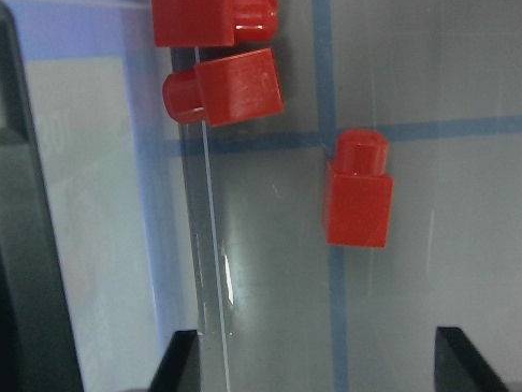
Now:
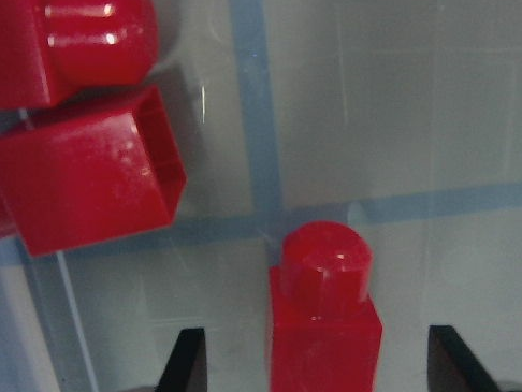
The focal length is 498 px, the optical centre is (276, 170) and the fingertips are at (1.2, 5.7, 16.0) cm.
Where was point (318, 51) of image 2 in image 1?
[360, 32]
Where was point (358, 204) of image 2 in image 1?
[380, 127]
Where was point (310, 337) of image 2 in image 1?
[353, 183]
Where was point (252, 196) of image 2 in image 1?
[318, 119]
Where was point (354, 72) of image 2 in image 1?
[380, 45]
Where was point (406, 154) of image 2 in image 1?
[410, 97]
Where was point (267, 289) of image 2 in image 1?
[325, 175]
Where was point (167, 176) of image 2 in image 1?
[280, 88]
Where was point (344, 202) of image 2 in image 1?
[372, 125]
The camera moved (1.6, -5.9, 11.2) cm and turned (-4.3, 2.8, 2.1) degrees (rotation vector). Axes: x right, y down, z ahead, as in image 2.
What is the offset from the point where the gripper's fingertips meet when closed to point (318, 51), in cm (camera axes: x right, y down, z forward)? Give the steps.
In image 1: (360, 32)
Lens distortion: small
With the camera's turn undone = (360, 32) rotated by (4.3, -2.8, -2.1) degrees = (331, -11)
Shift in y = -11 − 51 = -62 px
Pixels from centre = -11 − 170 = -181 px
Depth = (focal length × move down − pixels from centre × move ahead) ÷ shift = (498 × (-5.9) − (-181) × 11.2) ÷ (-62) = (-2938.2 − (-2027.2)) ÷ (-62) = -911 ÷ (-62) = 14.7 cm
Right of the camera = (x − centre x) × depth ÷ focal length = (318 − 276) × 14.7 ÷ 498 = 1.2 cm
Down from the camera = (y − centre y) × depth ÷ focal length = (51 − 170) × 14.7 ÷ 498 = -3.5 cm
Offset = (right, down, depth) − fingertips = (1.2, -3.5, 14.7) − (1.2, 5.7, 16.0) = (0.0, -9.2, -1.3) cm
Between the fingers? no
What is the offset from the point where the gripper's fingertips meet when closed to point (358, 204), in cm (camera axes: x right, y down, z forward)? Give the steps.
In image 1: (380, 127)
Lens distortion: small
With the camera's turn undone = (380, 127) rotated by (4.3, -2.8, -2.1) degrees = (353, 86)
Shift in y = 86 − 204 = -118 px
Pixels from centre = 86 − 170 = -84 px
Depth = (focal length × move down − pixels from centre × move ahead) ÷ shift = (498 × (-5.9) − (-84) × 11.2) ÷ (-118) = (-2938.2 − (-940.8)) ÷ (-118) = -1997.4 ÷ (-118) = 16.9 cm
Right of the camera = (x − centre x) × depth ÷ focal length = (358 − 276) × 16.9 ÷ 498 = 2.8 cm
Down from the camera = (y − centre y) × depth ÷ focal length = (204 − 170) × 16.9 ÷ 498 = 1.2 cm
Offset = (right, down, depth) − fingertips = (2.8, 1.2, 16.9) − (1.2, 5.7, 16.0) = (1.6, -4.5, 0.9) cm
Between the fingers? no
